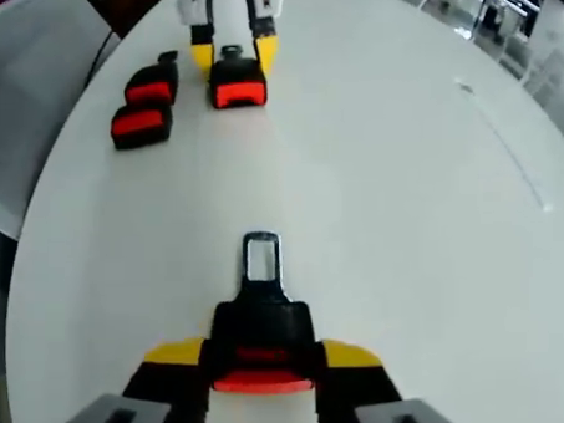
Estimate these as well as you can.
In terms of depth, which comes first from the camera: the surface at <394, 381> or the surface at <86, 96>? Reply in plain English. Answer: That would be the surface at <394, 381>.
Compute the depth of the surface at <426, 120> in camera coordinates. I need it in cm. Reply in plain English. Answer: Around 26.1 cm.
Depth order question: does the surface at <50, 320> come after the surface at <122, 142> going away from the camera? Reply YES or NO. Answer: NO
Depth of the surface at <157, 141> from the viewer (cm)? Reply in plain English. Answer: The depth is 19.4 cm.
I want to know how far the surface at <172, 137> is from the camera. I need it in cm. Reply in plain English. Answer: 20.5 cm or so.
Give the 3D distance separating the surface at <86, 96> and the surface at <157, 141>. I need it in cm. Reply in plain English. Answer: Around 18.1 cm.
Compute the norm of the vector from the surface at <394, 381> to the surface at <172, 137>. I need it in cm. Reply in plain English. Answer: About 24.3 cm apart.
